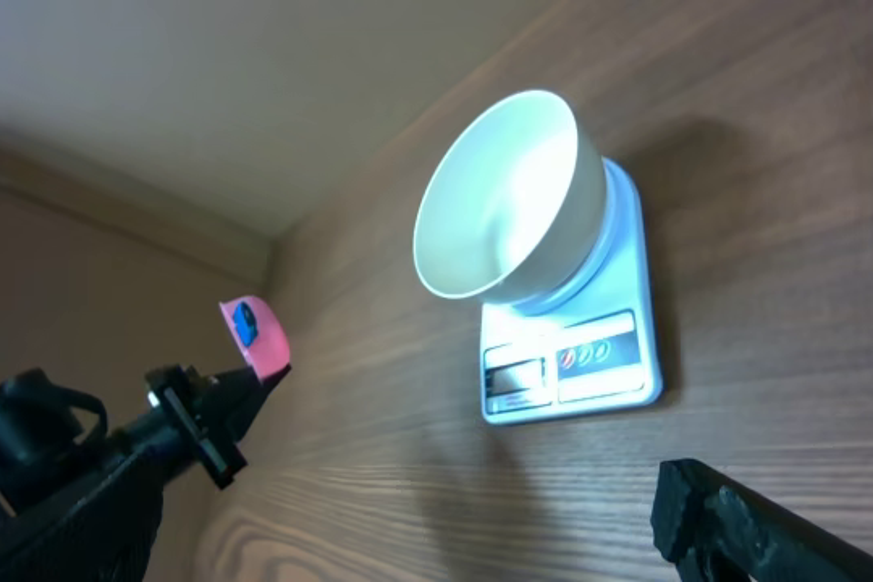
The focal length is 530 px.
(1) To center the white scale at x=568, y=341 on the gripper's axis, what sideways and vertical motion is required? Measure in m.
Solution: 0.110 m to the right, 0.124 m down
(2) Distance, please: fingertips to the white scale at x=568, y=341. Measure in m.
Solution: 0.312 m
